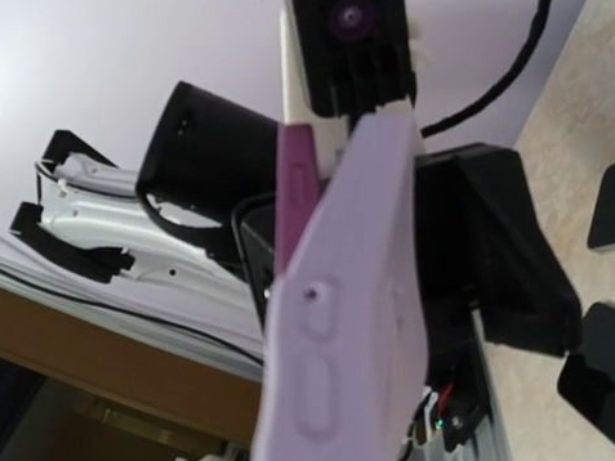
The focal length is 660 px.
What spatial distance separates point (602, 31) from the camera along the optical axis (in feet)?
1.90

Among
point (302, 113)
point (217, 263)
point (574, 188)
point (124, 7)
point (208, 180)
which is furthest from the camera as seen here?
point (124, 7)

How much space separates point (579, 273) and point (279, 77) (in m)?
0.42

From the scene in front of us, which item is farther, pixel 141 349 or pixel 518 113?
pixel 141 349

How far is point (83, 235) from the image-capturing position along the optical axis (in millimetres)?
470

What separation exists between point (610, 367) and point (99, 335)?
62.15 inches

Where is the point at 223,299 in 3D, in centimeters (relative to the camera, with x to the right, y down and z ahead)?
(-7.5, 6.1, 58.2)

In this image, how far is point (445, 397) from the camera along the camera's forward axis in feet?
2.04

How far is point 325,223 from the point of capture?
0.09 metres

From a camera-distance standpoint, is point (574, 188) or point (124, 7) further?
point (124, 7)

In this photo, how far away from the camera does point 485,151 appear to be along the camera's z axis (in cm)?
21.5

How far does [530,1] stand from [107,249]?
51.4 centimetres

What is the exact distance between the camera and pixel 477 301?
0.23 meters

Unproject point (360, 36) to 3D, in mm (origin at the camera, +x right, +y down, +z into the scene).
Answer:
(16, -59, 195)

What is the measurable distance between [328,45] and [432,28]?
21.94 inches

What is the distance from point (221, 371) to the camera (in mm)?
1772

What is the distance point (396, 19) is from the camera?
19.4 centimetres

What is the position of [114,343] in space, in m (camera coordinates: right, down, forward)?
(-0.530, 0.310, 1.758)

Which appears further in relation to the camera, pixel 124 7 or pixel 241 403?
pixel 241 403

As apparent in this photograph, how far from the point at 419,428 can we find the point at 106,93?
0.54 metres

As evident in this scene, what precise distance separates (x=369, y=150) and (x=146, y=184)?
0.21m

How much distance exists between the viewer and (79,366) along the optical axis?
1.75 metres

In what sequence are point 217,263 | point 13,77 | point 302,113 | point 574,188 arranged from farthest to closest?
1. point 13,77
2. point 574,188
3. point 217,263
4. point 302,113
